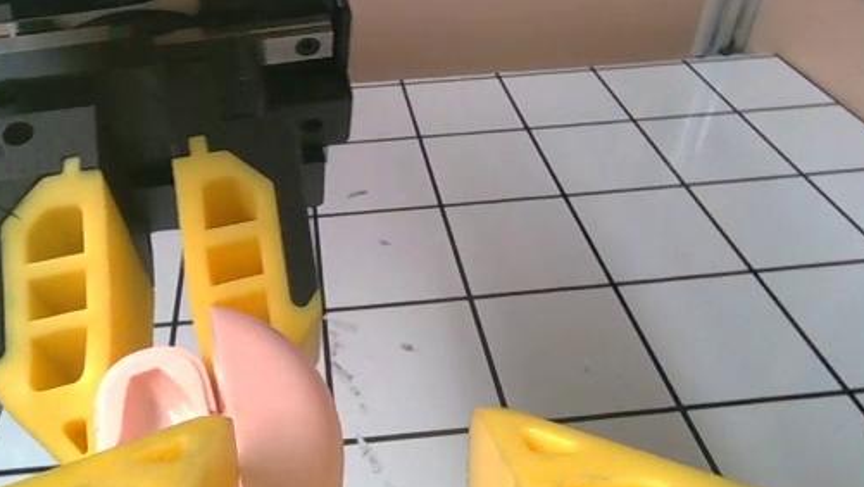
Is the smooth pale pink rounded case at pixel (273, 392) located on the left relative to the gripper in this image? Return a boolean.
True

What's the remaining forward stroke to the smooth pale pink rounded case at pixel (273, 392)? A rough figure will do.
~1 centimetre.

